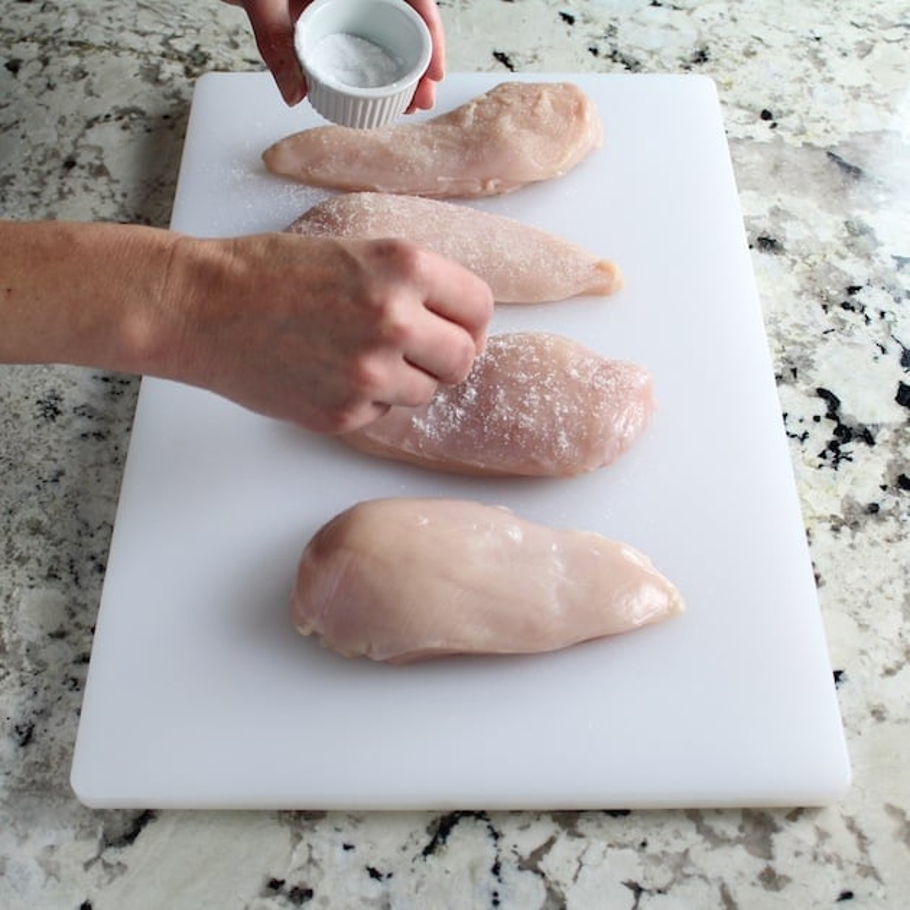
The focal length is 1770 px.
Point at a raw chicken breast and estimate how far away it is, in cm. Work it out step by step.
Pixel: (468, 582)
Edge pixels: (298, 577), (679, 594)
Size in pixels = √((679 − 298)² + (594 − 577)²) = 381 px
Physical size ≈ 16.4 cm
Depth = focal length × physical size / size in pixels = 1770 × 16.4 / 381 = 76.2 cm
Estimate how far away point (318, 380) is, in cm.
71.5
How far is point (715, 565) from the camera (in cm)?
79.9
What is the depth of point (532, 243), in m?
0.878
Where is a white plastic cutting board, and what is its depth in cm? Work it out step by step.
Pixel: (477, 715)
Edge pixels: (78, 744), (772, 374)
Size in pixels = √((772 − 78)² + (744 − 374)²) = 786 px
Physical size ≈ 35.2 cm
Depth = focal length × physical size / size in pixels = 1770 × 35.2 / 786 = 79.3 cm
